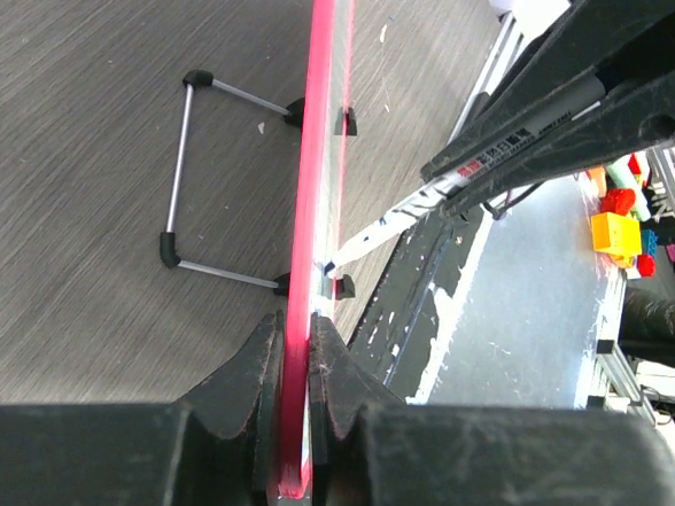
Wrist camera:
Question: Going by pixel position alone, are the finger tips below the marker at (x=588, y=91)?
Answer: Yes.

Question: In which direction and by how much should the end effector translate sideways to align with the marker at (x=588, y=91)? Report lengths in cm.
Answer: Right: 9.9cm.

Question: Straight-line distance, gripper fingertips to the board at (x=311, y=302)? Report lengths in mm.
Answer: 22mm.

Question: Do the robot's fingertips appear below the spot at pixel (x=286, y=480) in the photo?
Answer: No.

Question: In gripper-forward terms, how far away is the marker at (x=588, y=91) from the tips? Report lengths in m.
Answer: 0.068m.

